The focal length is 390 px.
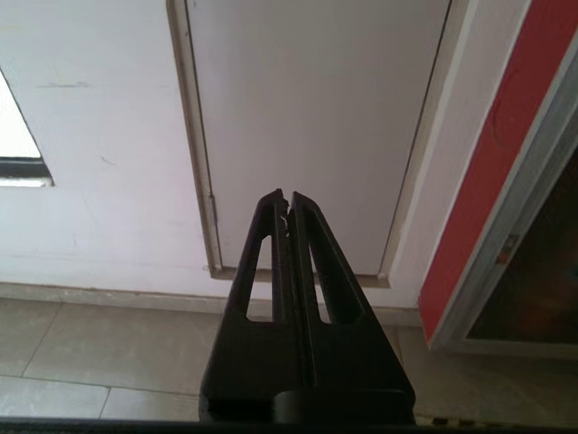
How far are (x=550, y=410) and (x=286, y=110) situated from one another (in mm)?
1097

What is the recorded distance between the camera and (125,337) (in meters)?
1.258

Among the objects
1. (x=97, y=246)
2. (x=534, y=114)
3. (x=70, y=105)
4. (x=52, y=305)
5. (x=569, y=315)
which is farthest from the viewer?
(x=52, y=305)

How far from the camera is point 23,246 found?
3.866 ft

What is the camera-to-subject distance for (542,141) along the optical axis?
0.699 metres

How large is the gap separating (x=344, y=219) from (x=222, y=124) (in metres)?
0.423

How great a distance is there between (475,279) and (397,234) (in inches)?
10.10

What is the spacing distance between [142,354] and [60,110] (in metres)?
0.777

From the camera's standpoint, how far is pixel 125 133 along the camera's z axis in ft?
2.978

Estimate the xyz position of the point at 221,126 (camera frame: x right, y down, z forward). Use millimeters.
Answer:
(-165, -216, 932)

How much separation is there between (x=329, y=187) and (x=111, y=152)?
1.838 ft

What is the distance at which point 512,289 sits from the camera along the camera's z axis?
94.7cm

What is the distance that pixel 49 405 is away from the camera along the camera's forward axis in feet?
3.586

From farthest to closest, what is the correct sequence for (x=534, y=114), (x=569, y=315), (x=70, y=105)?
(x=569, y=315) > (x=70, y=105) > (x=534, y=114)

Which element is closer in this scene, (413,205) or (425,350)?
(413,205)

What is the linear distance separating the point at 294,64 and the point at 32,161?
2.538ft

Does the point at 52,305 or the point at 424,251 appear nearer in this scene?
the point at 424,251

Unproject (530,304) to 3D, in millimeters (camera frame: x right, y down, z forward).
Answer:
(564, 206, 980)

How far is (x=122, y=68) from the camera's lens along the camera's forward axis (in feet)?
2.650

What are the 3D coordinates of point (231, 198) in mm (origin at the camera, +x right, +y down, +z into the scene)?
(-161, -52, 1072)

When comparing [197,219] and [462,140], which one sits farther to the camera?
[197,219]

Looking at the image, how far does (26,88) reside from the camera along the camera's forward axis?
0.836m

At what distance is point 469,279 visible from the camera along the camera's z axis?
931 mm
